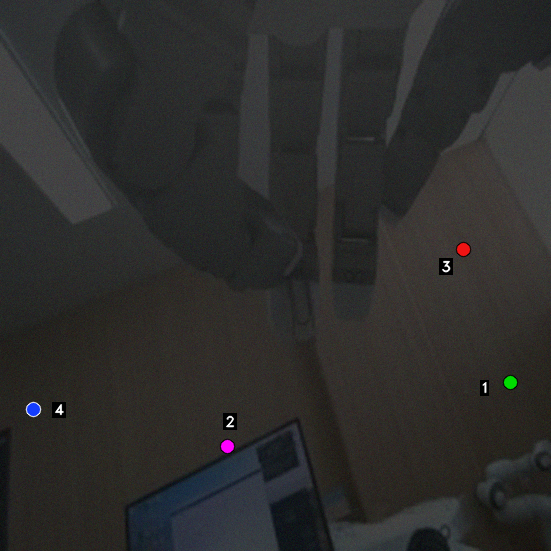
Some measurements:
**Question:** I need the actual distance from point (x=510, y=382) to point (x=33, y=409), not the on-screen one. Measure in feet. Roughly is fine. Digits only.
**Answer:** 13

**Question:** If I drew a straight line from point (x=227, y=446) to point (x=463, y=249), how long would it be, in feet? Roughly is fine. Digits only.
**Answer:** 8

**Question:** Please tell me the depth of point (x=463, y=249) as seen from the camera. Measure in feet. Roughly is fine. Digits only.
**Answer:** 10

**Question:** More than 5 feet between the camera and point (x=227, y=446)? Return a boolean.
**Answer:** true

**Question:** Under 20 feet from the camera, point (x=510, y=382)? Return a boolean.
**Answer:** true

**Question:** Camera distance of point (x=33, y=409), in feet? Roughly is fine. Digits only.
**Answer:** 9

